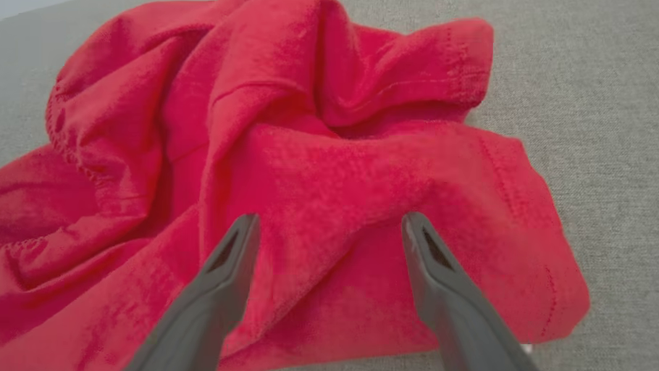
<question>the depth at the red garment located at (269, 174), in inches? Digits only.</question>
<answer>5.2</answer>
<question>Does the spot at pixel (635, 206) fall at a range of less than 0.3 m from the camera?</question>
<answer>yep</answer>
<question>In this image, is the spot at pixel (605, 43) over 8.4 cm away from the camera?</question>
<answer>yep</answer>
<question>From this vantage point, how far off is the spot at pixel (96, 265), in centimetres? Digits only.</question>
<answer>17.3</answer>
